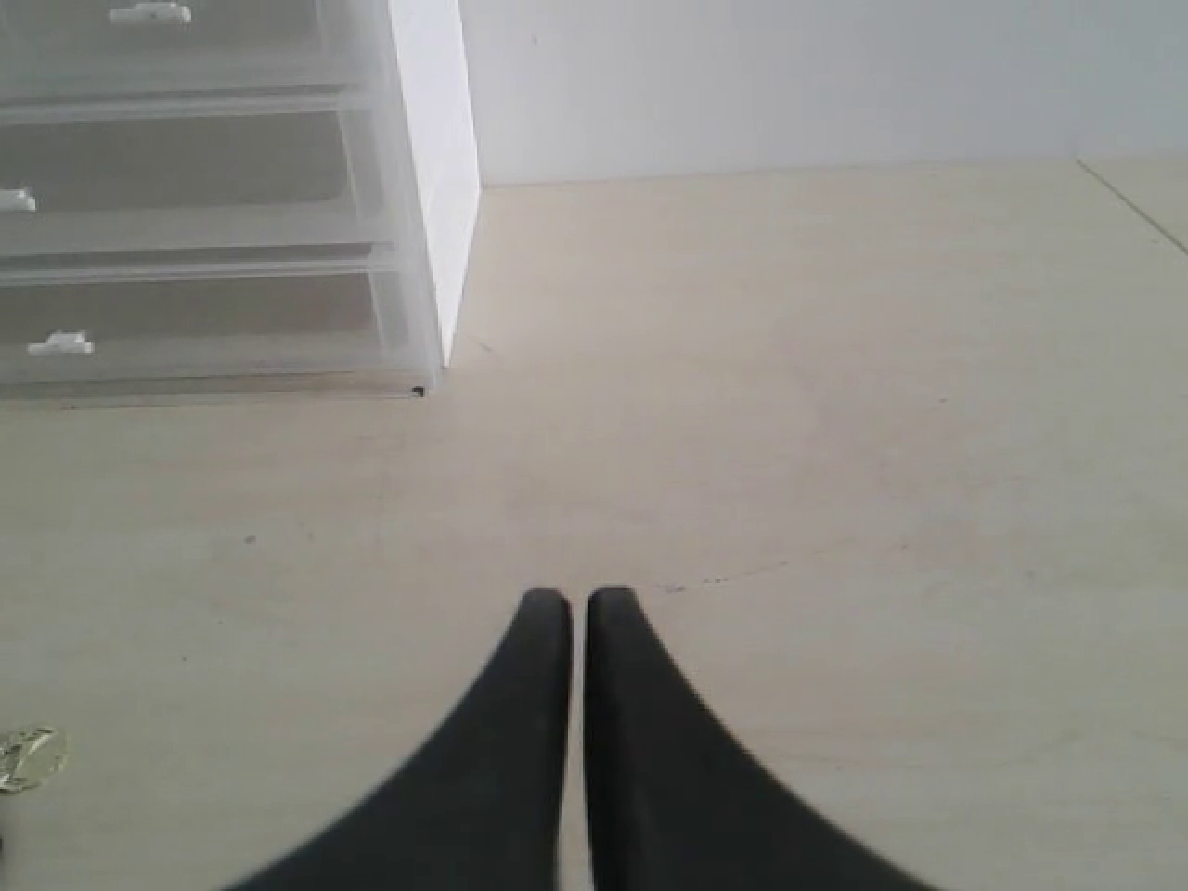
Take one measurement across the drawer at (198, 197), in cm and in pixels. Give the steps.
Physical size ≈ 6.0 cm
Edge pixels: (195, 117), (200, 247)
Apparent size = sqrt((200 - 195)^2 + (247 - 117)^2) = 130 px
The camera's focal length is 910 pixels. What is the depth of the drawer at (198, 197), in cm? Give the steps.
Distance from the camera = focal length * physical size / apparent size = 910 * 6.0 / 130 = 42.0 cm
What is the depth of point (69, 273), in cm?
42.4
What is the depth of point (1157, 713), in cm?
29.6
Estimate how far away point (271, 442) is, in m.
0.433
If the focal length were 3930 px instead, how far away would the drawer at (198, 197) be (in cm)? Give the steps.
Distance from the camera = focal length * physical size / apparent size = 3930 * 6.0 / 130 = 181.4 cm
